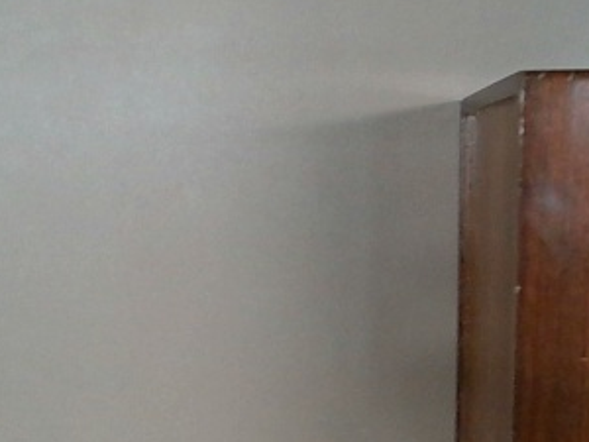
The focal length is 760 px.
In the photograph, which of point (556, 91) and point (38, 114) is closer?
point (556, 91)

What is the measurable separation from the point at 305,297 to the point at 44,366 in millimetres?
229

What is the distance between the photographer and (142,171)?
0.622 metres

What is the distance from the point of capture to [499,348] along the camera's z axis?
1.454 ft

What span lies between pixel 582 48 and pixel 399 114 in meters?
0.149

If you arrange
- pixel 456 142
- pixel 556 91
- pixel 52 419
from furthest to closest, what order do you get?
pixel 52 419 > pixel 456 142 > pixel 556 91

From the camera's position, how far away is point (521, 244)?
1.302ft

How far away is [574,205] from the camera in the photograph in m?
0.393

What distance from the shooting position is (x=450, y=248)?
1.997 ft

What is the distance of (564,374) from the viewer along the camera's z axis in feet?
1.313

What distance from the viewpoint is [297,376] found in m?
0.625

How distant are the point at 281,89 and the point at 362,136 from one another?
74mm

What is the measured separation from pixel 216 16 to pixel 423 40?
16.2cm

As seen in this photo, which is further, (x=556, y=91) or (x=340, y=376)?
(x=340, y=376)

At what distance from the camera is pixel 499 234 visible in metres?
0.447

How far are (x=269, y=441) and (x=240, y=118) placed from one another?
26.7cm

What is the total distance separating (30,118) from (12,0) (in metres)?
0.093

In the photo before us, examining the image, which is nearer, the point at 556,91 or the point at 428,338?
the point at 556,91

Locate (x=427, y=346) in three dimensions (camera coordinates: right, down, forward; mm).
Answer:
(108, 103, 616)

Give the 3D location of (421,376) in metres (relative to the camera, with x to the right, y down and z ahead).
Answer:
(0.104, 0.128, 0.618)

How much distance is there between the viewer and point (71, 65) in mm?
620

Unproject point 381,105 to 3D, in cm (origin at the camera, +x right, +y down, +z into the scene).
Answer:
(6.9, -9.1, 60.5)

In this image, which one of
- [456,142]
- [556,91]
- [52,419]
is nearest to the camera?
[556,91]
